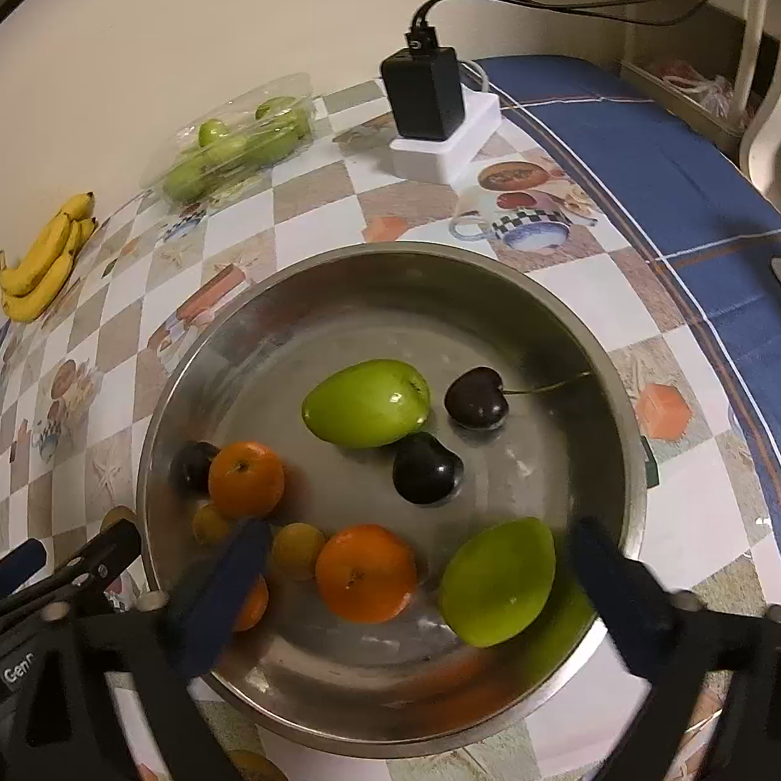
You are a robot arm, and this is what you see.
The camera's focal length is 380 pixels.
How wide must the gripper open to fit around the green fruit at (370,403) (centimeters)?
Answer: 3.5
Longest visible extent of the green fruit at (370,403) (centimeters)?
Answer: 5.5
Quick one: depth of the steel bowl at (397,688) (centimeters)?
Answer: 13.5
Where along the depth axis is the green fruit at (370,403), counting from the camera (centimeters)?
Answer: 15.2
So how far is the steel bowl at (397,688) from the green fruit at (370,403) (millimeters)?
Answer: 124
